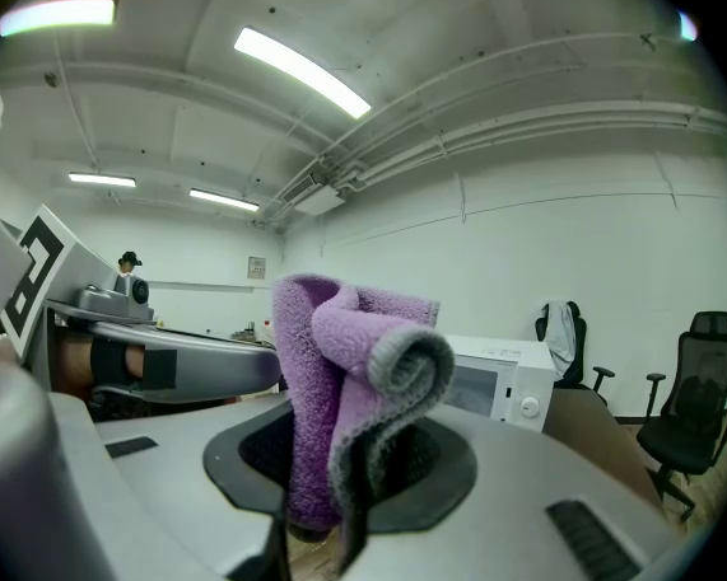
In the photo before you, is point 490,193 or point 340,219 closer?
point 490,193

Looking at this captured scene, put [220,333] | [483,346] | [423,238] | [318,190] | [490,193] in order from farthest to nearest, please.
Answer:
[220,333] → [318,190] → [423,238] → [490,193] → [483,346]

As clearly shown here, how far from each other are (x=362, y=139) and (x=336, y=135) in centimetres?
37.2

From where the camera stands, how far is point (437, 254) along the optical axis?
2.275 m

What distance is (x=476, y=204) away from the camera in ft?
6.502

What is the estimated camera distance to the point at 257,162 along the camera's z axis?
8.778 feet

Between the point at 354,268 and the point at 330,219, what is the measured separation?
4.319ft

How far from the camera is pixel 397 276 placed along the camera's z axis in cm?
260.8

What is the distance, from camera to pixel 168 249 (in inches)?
112.50

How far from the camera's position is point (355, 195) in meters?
3.272

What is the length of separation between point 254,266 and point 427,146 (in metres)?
4.448

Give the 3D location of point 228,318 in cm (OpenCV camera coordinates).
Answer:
(-317.6, 65.5, 390.7)

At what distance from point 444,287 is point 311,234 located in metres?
3.101

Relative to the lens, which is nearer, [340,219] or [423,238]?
[423,238]

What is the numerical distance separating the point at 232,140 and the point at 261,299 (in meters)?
3.601

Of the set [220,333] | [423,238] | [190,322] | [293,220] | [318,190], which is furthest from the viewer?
[293,220]

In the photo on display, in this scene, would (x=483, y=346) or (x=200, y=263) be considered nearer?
(x=483, y=346)

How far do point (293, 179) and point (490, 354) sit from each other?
319.4 cm

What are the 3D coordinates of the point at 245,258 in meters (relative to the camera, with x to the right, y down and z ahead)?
(-2.904, -0.806, 4.227)

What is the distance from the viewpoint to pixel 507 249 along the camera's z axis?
176.2 cm

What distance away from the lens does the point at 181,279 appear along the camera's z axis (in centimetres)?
308.2

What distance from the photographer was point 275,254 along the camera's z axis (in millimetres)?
4885

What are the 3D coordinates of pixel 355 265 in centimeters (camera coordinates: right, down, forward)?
(-12.3, -41.9, 314.4)
